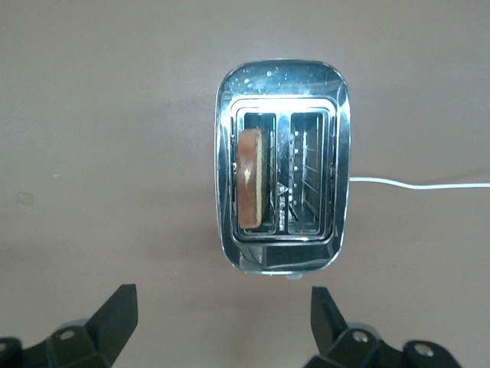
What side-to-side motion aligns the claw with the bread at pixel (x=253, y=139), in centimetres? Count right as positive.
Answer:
+1.8
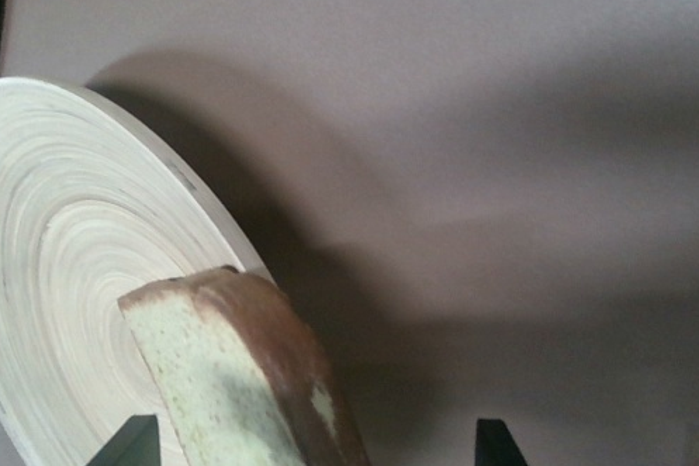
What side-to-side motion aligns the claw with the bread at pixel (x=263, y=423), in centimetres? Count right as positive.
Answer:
-1.7
